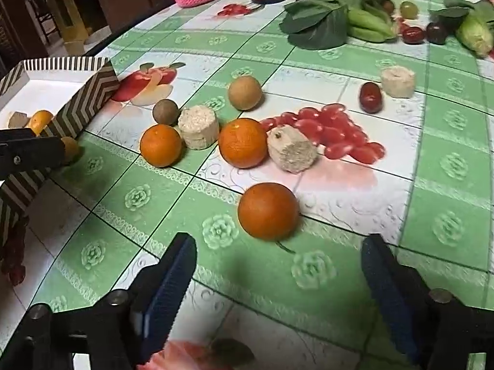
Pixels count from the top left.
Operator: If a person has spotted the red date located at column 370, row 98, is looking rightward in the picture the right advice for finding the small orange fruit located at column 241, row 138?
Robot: No.
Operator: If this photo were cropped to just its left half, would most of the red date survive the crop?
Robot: No.
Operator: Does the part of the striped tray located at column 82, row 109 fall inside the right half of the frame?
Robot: No.
